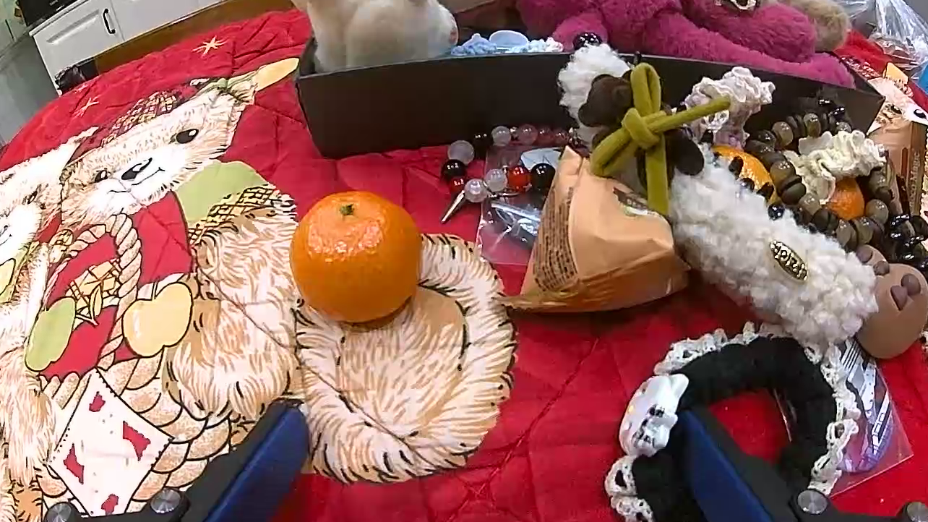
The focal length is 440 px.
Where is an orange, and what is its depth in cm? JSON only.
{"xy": [354, 247], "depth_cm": 11.3}
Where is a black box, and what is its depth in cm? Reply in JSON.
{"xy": [443, 100], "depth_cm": 16.0}
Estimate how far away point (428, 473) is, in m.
0.102
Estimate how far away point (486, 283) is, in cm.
13.7
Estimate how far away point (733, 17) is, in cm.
18.9
